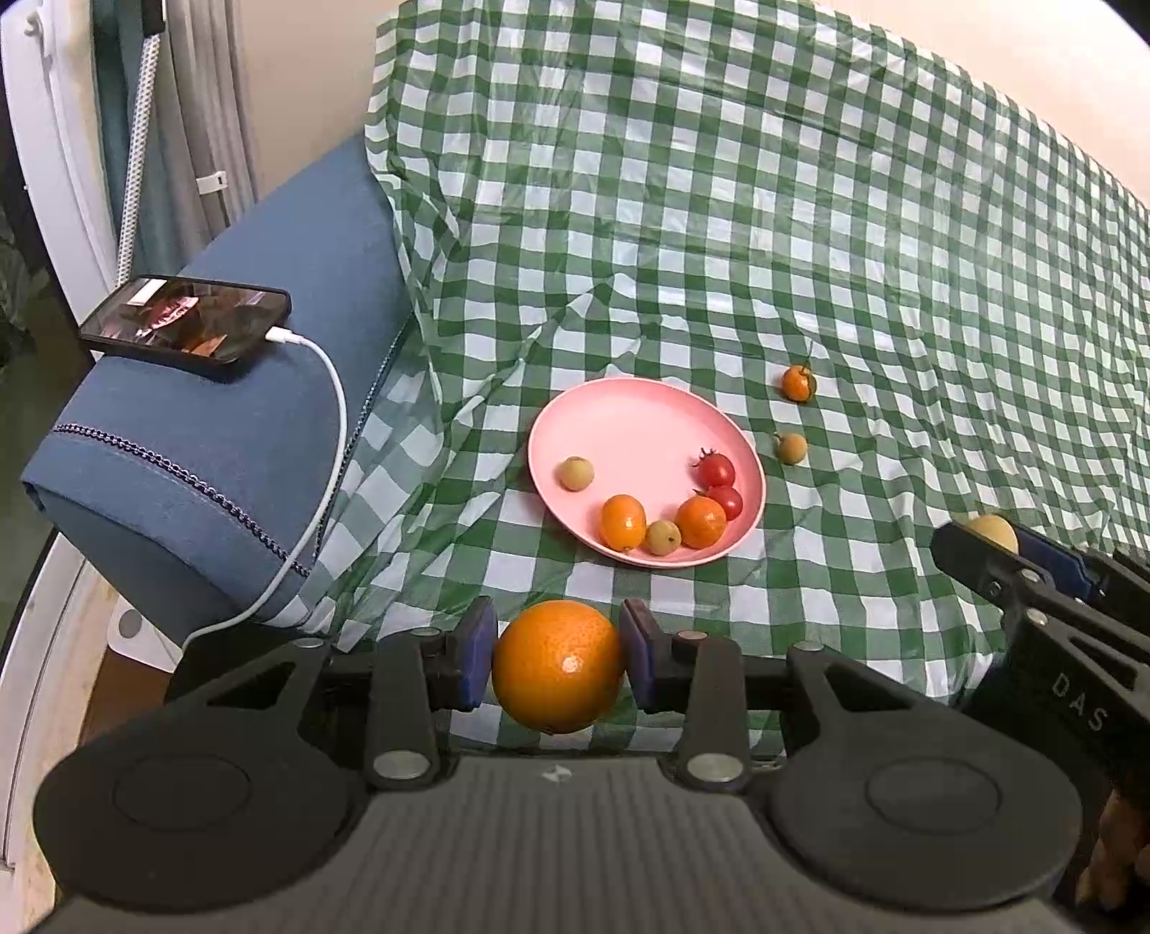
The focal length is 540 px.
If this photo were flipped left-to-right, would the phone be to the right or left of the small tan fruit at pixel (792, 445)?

right

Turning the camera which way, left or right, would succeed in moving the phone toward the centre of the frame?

left

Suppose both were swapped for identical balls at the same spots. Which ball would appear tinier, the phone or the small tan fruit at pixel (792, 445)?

the small tan fruit

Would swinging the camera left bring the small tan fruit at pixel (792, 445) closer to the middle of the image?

no

